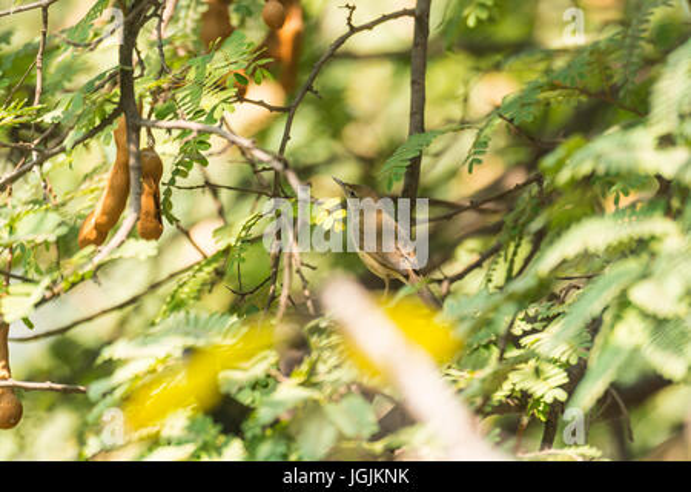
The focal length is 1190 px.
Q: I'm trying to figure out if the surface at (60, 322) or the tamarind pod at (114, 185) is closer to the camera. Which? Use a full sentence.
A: Measured from the camera, the closer of the surface at (60, 322) and the tamarind pod at (114, 185) is the tamarind pod at (114, 185).
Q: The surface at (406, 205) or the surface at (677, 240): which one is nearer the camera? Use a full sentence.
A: Between the surface at (406, 205) and the surface at (677, 240), the one more in the foreground is the surface at (677, 240).
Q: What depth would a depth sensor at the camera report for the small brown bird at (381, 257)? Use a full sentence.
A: The camera sees the small brown bird at (381, 257) at a depth of 91.6 centimeters.
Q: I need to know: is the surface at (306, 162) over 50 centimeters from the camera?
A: yep
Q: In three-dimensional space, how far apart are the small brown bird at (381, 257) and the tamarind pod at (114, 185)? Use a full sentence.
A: The estimated distance from the tamarind pod at (114, 185) to the small brown bird at (381, 257) is 21.5 centimeters.
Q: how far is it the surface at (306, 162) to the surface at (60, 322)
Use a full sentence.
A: The segment joining the surface at (306, 162) and the surface at (60, 322) has a length of 29.5 centimeters.
